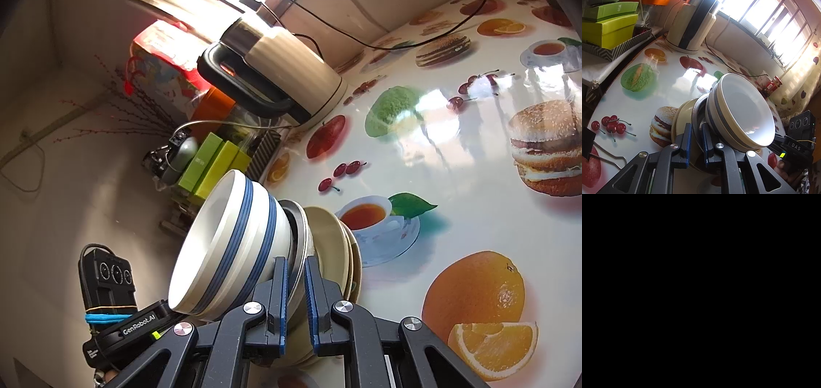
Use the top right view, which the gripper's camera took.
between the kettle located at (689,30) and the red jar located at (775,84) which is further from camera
the red jar
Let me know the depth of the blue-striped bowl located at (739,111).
~6.1 in
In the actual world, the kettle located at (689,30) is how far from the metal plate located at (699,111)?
~9.0 in
